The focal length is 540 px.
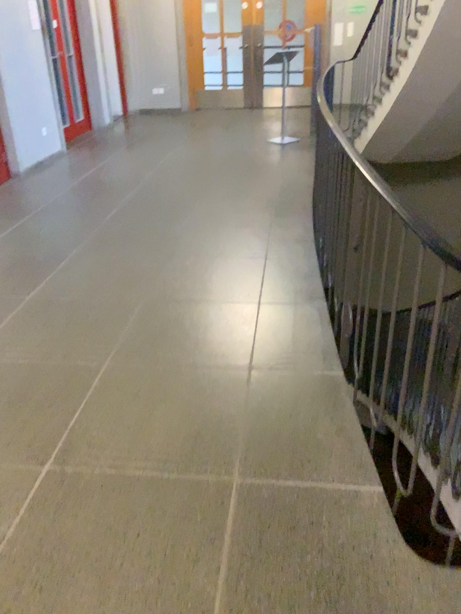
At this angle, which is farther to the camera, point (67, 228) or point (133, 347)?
point (67, 228)

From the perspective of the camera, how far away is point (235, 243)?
3899mm

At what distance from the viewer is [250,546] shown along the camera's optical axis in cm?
165

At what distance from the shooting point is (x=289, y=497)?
5.96 ft

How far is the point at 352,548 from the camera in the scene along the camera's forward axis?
1.64 m

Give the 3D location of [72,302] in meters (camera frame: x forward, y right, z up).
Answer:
(3.17, -0.92, 0.03)

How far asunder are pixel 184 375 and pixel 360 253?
94 centimetres

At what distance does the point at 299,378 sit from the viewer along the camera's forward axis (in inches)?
95.7

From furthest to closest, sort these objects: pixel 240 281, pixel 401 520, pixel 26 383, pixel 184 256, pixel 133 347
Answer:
pixel 184 256, pixel 240 281, pixel 133 347, pixel 26 383, pixel 401 520

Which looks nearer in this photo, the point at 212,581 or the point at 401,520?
the point at 212,581

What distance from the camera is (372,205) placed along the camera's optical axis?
1.91 metres

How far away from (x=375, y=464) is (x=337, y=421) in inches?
11.4

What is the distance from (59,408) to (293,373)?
103 centimetres

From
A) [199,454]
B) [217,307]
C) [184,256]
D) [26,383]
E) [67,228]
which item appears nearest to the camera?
[199,454]

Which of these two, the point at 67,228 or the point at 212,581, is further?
the point at 67,228

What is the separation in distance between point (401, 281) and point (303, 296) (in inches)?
57.9

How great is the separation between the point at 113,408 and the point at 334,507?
3.24 ft

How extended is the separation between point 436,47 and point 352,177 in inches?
92.1

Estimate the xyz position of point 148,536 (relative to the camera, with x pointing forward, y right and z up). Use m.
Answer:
(1.70, -0.25, -0.71)

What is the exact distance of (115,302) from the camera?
3144mm

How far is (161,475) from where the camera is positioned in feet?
6.32

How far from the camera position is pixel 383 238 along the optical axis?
5.91 ft

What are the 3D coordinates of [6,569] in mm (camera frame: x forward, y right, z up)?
(1608, -663, -775)
